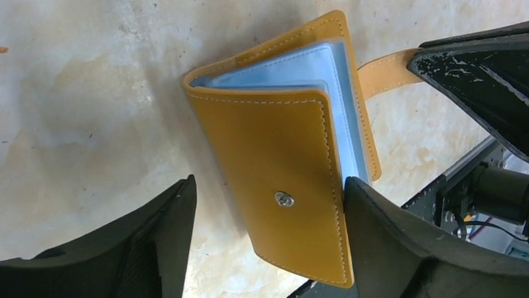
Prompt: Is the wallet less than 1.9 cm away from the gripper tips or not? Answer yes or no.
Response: No

